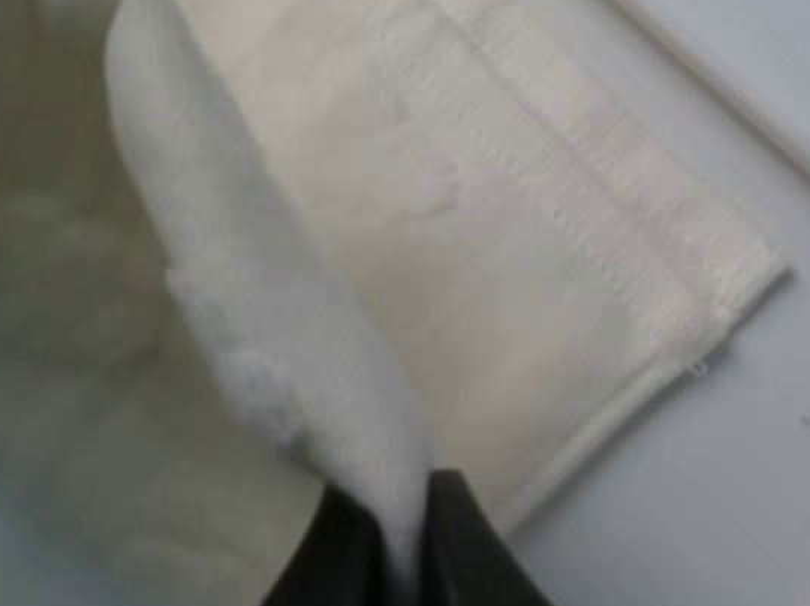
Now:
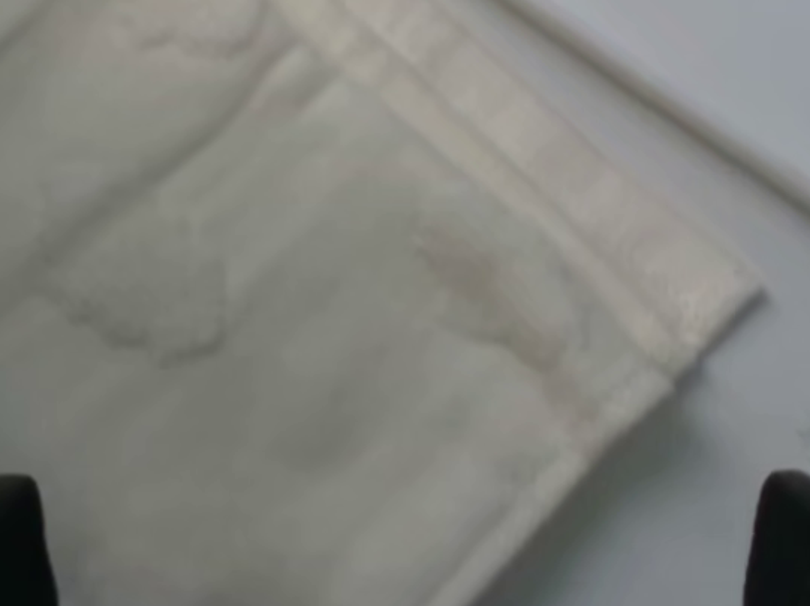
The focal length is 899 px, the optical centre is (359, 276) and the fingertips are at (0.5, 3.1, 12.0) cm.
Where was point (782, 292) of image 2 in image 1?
out of view
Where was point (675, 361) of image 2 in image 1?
[708, 336]
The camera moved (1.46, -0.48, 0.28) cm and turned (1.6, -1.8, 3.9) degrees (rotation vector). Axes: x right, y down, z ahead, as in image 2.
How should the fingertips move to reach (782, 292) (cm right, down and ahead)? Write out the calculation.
Same point in image 1: out of view, so can't triangulate
Depth by eye ≈ 18.0 cm
Right of the camera = (x - centre x) · depth / focal length = (782 - 359) · 18.0 / 899 = 8.5 cm
Down from the camera = (y - centre y) · depth / focal length = (292 - 276) · 18.0 / 899 = 0.3 cm
Offset = (right, down, depth) - fingertips = (8.5, 0.3, 18.0) - (0.5, 3.1, 12.0) = (8.0, -2.8, 6.0) cm
If I closed now, would that point be between the fingertips? no
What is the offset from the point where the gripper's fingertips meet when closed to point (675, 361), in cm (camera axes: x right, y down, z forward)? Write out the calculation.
Same point in image 1: (708, 336)
Lens distortion: small
With the camera's turn undone = (708, 336) rotated by (-1.6, 1.8, -3.9) degrees = (746, 337)
Parallax in x = 746 - 675 = 71 px
Pixels from centre = 746 - 359 = 387 px
Depth = (focal length · move right - pixels from centre · move ahead) / parallax = (899 · 1.46 - 387 · 0.28) / 71 = (1312.54 - 108.36) / 71 = 1204.18 / 71 = 17.0 cm
Right of the camera = (x - centre x) · depth / focal length = (675 - 359) · 17.0 / 899 = 6.0 cm
Down from the camera = (y - centre y) · depth / focal length = (361 - 276) · 17.0 / 899 = 1.6 cm
Offset = (right, down, depth) - fingertips = (6.0, 1.6, 17.0) - (0.5, 3.1, 12.0) = (5.5, -1.5, 5.0) cm
If I closed now, would that point be between the fingertips? no
